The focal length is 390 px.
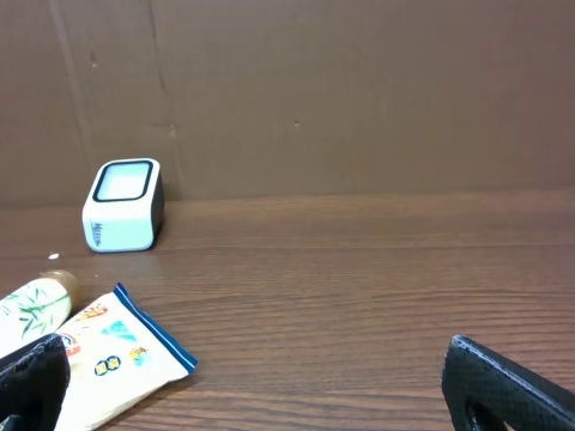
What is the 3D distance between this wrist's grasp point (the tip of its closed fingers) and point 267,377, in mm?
237

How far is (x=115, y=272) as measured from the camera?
44.9cm

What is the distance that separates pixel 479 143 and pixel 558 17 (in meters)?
0.181

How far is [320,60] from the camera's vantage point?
55.7 cm

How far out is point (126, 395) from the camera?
0.280m

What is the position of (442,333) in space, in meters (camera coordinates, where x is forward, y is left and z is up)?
(0.356, -0.136, -0.104)

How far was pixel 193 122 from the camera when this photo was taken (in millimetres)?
592

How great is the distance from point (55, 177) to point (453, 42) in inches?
25.54

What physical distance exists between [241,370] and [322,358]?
6.9cm

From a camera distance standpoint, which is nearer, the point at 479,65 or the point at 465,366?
the point at 465,366

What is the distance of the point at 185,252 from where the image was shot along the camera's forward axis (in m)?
0.490

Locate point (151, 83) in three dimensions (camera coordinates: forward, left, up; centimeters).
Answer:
(56.3, 20.4, 19.8)

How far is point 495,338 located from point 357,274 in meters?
0.141

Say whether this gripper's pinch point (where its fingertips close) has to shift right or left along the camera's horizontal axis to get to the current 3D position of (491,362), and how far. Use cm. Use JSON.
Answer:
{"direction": "right", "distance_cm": 4.9}

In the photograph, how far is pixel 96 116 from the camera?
22.92 inches

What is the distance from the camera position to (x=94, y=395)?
0.910 ft

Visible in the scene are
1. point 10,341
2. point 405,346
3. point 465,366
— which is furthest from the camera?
point 405,346

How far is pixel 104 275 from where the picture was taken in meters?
0.445

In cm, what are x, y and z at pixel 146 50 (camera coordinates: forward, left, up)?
(54.3, 20.4, 23.8)

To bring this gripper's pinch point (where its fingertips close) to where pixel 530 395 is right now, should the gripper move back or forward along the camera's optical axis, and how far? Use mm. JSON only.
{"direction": "back", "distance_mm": 24}

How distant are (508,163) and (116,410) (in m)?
0.631

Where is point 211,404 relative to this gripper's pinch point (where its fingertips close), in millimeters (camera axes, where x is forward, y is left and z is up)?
(195, 49, -108)

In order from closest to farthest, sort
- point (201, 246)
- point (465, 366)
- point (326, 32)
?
point (465, 366) < point (201, 246) < point (326, 32)

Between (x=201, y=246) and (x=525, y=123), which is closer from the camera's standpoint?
(x=201, y=246)

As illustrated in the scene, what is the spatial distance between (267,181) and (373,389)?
1.304 ft

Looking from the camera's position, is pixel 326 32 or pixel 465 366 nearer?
pixel 465 366

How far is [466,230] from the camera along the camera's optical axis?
526 millimetres
